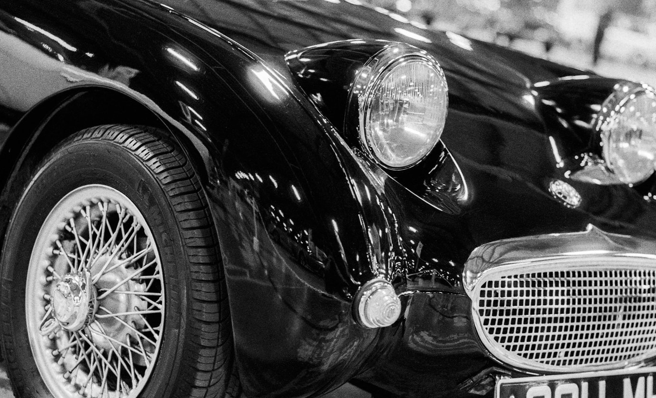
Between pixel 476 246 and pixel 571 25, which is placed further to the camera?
pixel 571 25

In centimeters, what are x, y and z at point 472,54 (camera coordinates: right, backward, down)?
(39, -249, -39)

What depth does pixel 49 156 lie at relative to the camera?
1.95 meters

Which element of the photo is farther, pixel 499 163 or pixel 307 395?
pixel 499 163

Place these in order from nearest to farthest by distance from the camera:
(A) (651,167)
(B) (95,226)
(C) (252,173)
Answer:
1. (C) (252,173)
2. (B) (95,226)
3. (A) (651,167)

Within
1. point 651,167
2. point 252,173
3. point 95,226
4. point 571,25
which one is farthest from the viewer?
point 571,25

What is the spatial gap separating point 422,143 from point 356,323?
16.4 inches

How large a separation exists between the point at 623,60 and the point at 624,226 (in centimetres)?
2415

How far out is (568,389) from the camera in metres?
1.93

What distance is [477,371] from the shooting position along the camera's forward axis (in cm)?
184

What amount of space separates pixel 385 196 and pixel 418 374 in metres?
0.35

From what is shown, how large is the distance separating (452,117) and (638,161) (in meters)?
0.53

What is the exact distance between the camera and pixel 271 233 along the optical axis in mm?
1599

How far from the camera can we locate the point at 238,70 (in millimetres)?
1735

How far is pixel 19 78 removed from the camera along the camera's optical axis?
1.99m

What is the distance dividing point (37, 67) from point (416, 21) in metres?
1.21

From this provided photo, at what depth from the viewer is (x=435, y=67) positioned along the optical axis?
1861 mm

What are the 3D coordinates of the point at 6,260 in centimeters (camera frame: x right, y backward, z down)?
(-68, -204, 13)

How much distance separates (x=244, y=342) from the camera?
164 cm

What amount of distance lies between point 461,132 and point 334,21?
447 mm

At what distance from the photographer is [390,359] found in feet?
5.72

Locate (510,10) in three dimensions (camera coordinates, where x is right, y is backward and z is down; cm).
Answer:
(508, -2558, -524)
